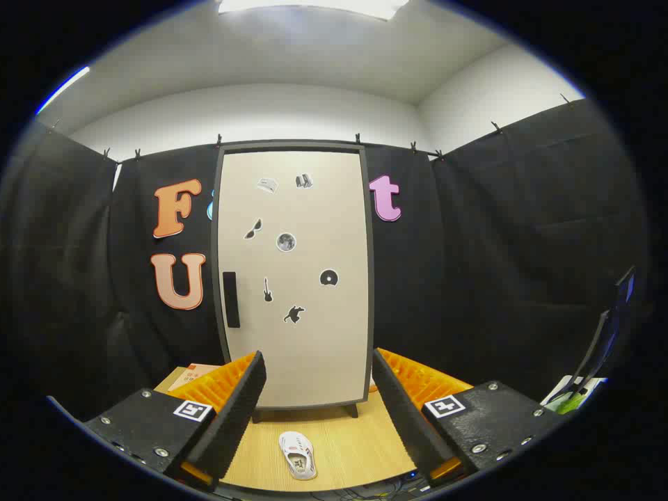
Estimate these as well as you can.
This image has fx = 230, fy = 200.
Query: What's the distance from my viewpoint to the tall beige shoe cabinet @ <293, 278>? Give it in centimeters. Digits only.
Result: 49.1
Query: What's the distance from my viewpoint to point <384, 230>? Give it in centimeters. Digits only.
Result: 118.7
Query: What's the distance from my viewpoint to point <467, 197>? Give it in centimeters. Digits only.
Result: 109.3
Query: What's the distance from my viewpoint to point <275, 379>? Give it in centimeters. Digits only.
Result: 47.2
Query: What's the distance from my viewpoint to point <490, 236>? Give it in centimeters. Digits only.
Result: 99.0
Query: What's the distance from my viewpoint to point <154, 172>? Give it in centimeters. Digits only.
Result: 93.2
